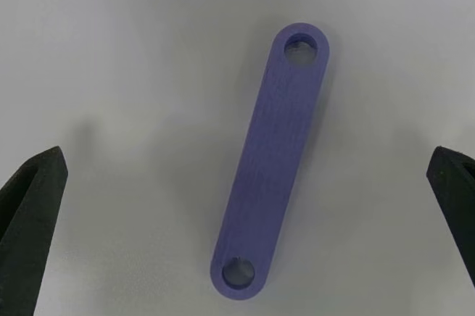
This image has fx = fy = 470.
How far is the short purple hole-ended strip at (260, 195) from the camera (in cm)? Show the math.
Physical size ≈ 8.8 cm
Opposite edges: (232, 298), (309, 24)
Apparent size = √((309 - 232)² + (298 - 24)²) = 285 px
Distance = focal length × physical size / apparent size = 470 × 8.8 / 285 = 14.5 cm
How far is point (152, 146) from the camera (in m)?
0.158
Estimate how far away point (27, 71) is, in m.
0.163
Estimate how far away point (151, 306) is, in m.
0.155
